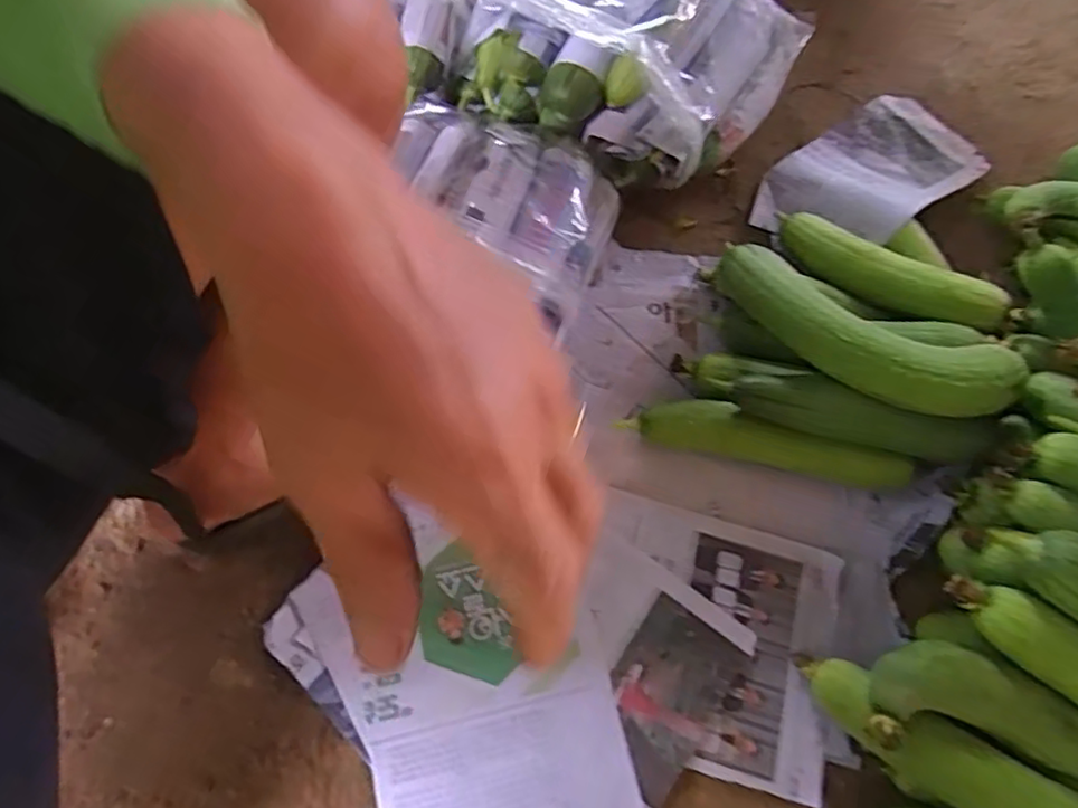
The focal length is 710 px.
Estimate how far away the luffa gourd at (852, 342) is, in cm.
60.3
